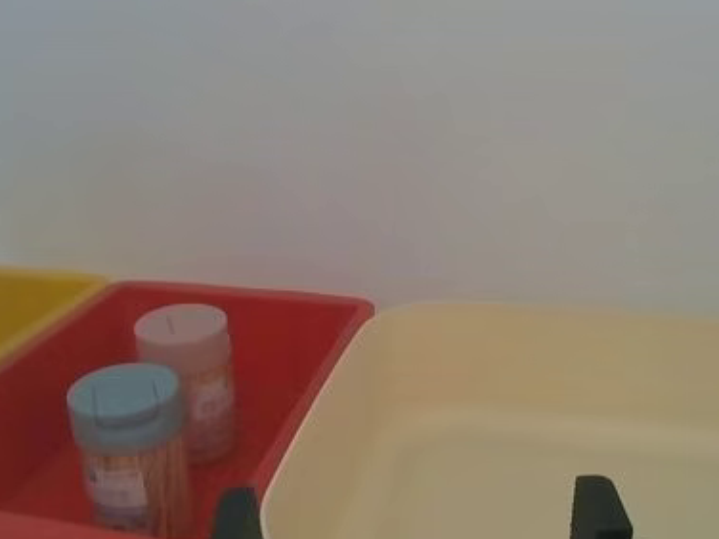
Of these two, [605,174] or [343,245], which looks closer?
[605,174]

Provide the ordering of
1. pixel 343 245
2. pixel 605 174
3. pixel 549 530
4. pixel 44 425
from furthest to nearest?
pixel 343 245
pixel 605 174
pixel 44 425
pixel 549 530

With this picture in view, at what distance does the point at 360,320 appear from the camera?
0.45 m

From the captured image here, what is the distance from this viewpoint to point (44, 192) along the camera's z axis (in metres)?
0.60

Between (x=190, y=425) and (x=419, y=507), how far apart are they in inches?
5.20

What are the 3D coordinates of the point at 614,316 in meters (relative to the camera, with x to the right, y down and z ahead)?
(0.149, 0.028, 0.437)

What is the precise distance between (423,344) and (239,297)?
0.12m

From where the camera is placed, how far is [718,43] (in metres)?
0.45

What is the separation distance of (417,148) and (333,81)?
0.235 ft

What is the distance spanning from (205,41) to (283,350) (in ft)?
0.72

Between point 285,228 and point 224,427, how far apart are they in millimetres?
182

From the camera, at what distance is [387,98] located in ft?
1.68

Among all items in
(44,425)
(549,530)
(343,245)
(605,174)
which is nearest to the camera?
(549,530)

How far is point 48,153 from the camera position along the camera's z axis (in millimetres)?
587

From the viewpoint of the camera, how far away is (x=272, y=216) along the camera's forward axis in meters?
0.56

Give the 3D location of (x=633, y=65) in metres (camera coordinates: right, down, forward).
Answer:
(0.169, -0.125, 0.469)

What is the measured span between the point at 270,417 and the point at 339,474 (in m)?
0.11

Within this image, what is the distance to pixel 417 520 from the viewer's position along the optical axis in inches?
14.98

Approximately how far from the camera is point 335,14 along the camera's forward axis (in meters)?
0.50

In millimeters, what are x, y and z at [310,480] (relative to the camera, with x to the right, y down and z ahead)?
(-22, 94, 329)

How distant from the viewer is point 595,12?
0.47 metres

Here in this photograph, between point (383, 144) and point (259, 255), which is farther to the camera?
point (259, 255)

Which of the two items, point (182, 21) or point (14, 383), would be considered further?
point (182, 21)
